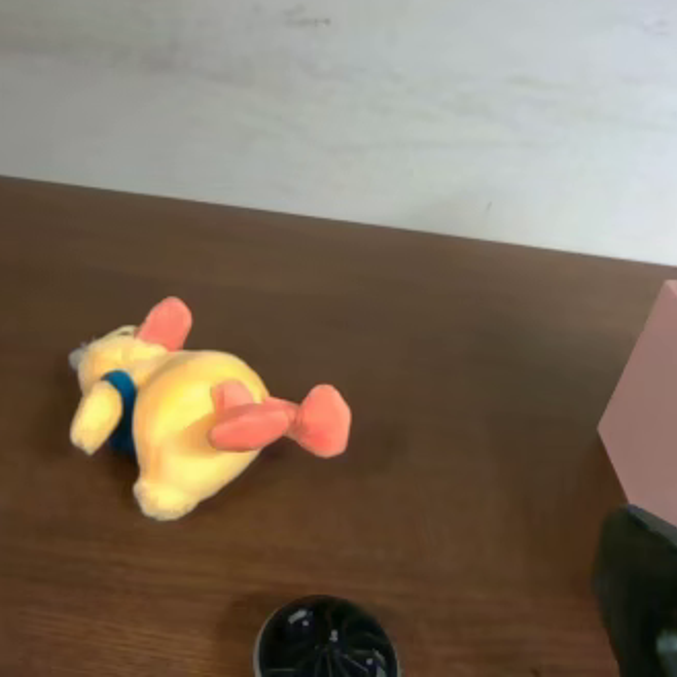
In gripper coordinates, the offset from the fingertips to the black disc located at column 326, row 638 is 16 millimetres right, 142 millimetres down and 94 millimetres forward.
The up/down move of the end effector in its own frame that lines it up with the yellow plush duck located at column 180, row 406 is 99 millimetres down.
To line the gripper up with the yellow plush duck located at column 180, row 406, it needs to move 46 millimetres left.
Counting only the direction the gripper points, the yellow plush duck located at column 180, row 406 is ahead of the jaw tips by 179 millimetres.
